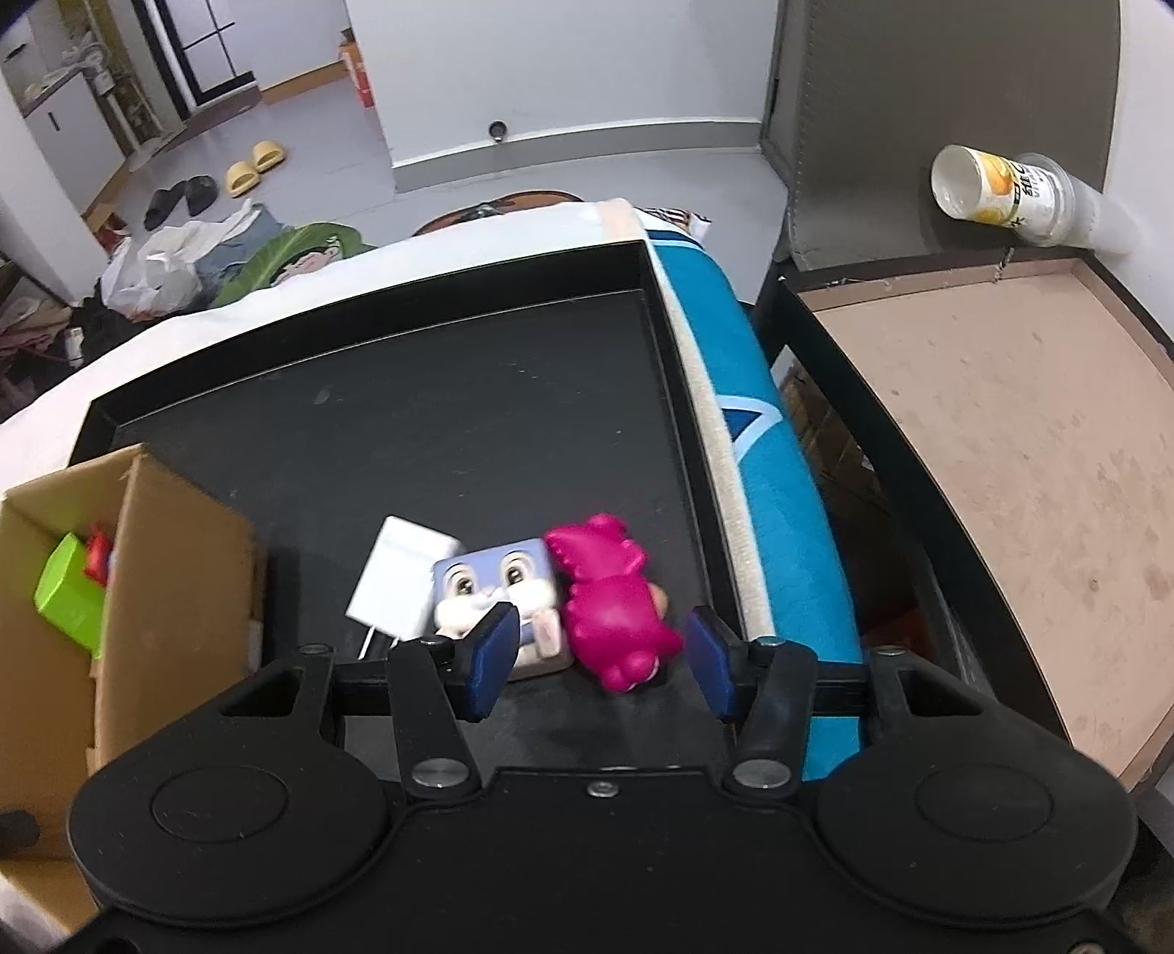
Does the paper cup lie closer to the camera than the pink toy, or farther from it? farther
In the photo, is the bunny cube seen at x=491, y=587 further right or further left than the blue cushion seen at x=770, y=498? left
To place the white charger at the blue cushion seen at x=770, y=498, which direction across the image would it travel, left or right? right
